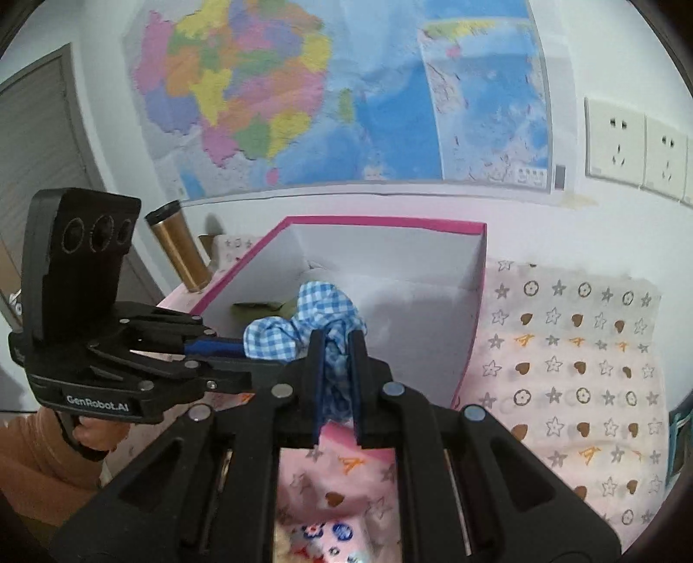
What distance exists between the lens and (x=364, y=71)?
242 mm

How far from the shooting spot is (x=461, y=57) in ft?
0.594

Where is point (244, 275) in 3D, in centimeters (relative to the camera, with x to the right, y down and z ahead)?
(-12.7, 0.5, 35.2)

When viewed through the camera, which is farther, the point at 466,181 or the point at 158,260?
the point at 158,260

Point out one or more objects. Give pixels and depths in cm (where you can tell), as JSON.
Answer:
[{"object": "gold tumbler", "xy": [178, 251], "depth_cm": 47.9}, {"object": "white-lined box", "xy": [468, 338]}, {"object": "scrunchie", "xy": [303, 325]}, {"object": "map", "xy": [303, 95], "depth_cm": 29.8}]

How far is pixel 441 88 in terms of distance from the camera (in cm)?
21.6

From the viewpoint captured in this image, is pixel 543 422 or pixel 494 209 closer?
pixel 543 422

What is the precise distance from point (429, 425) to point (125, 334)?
16.3 centimetres

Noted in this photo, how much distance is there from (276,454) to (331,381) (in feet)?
0.176

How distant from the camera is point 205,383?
0.104 metres

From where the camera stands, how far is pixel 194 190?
0.581 meters

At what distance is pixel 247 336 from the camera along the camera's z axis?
0.135m

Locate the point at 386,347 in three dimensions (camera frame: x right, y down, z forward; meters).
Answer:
(0.057, 0.088, 0.302)

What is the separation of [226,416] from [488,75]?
1.056 ft

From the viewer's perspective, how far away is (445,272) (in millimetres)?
327

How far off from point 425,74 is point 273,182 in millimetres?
301

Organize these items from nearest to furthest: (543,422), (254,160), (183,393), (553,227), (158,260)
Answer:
1. (183,393)
2. (543,422)
3. (553,227)
4. (254,160)
5. (158,260)

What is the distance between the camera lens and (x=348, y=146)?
319 millimetres
